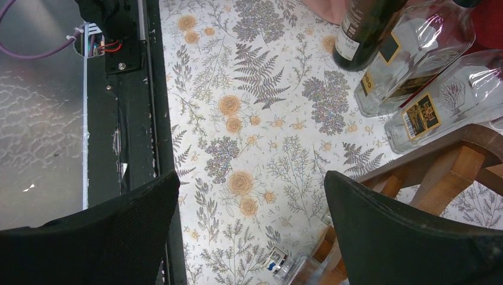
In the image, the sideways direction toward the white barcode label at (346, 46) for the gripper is right.
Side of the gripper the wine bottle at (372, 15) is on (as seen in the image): right
